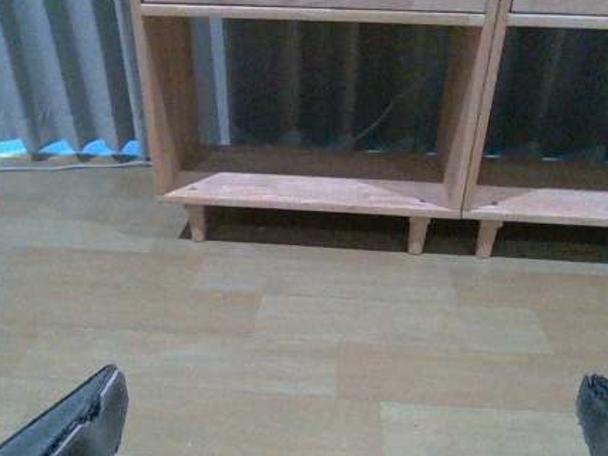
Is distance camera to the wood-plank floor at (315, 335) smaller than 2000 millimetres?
Yes.
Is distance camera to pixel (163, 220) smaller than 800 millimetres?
No.
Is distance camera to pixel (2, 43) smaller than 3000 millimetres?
Yes.
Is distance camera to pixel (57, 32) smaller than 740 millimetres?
No.
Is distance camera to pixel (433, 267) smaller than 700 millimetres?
No.
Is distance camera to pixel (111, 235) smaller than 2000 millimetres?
Yes.
